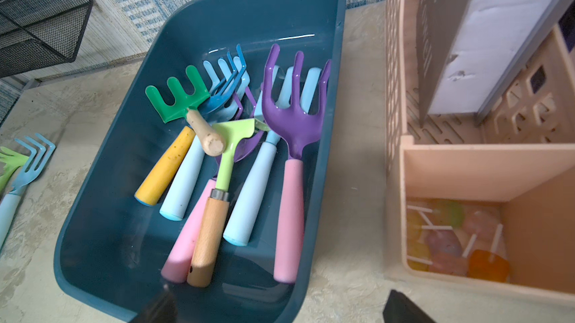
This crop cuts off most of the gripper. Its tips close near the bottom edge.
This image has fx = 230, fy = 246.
Q1. I need to line up with the yellow handle located at (x=161, y=174). How far sideways? Give it in inches.
A1. 5.9 in to the left.

Q2. I need to line up with the storage box located at (x=543, y=180). How far sideways? Give it in inches.
A2. 6.0 in to the right.

Q3. what is distance of the yellow handle located at (x=161, y=174) to the camera
Give it in inches.
A3. 10.9 in.

Q4. Approach-axis distance from fingertips to the storage box located at (x=543, y=180), please. Give it in inches.
A4. 2.2 in.

Q5. wrist camera vertical offset from the tool axis to the storage box located at (x=543, y=180)
Give it in inches.
A5. 1.2 in up.

